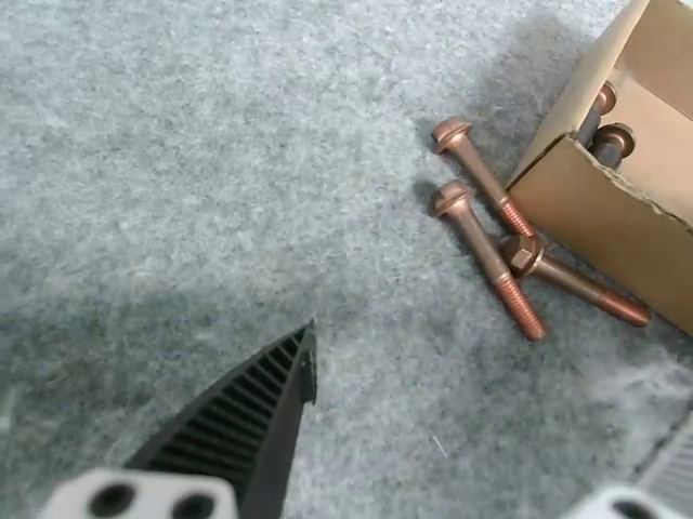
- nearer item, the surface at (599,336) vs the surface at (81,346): surface at (81,346)
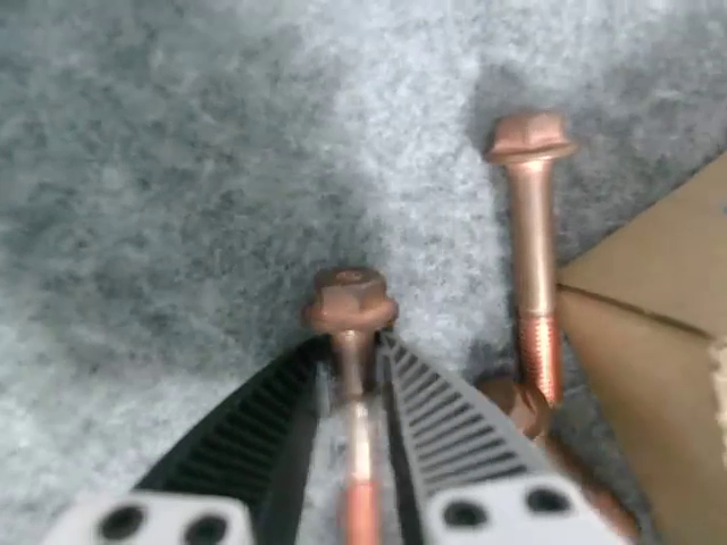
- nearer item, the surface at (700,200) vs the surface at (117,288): surface at (117,288)
